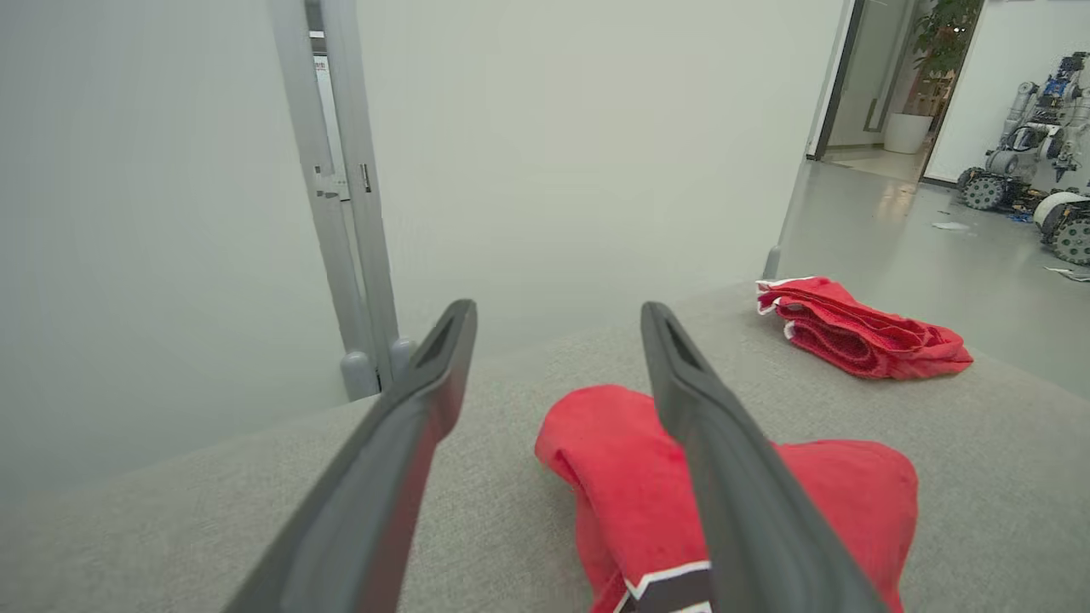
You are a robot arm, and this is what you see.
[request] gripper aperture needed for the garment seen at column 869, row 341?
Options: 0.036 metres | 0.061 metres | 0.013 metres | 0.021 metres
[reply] 0.061 metres
